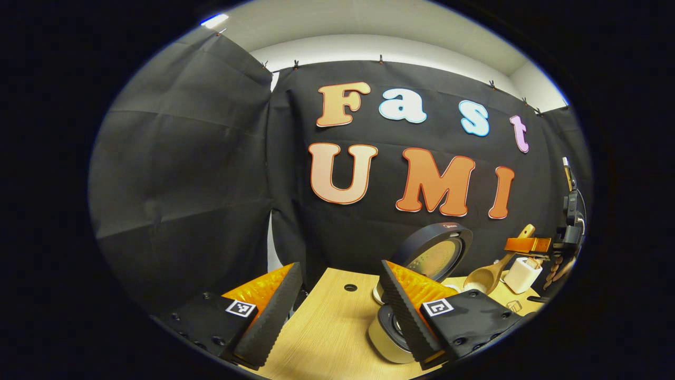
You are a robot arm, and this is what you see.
> Would you say pixel [200, 188] or pixel [353, 247] is farther from the camera?
pixel [353, 247]
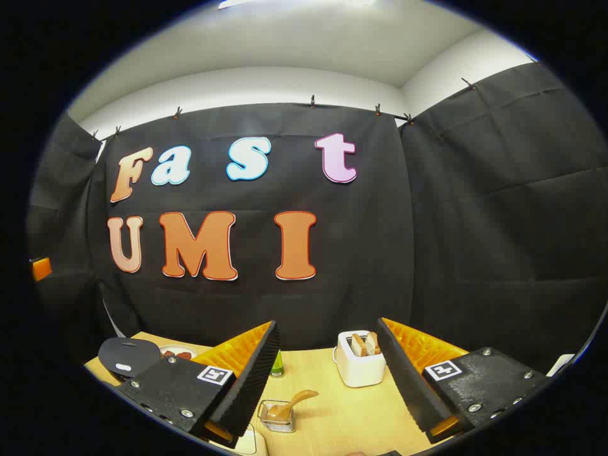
> Would you say the white chopstick holder @ [361, 366] or pixel [328, 383] is farther from the camera?
pixel [328, 383]
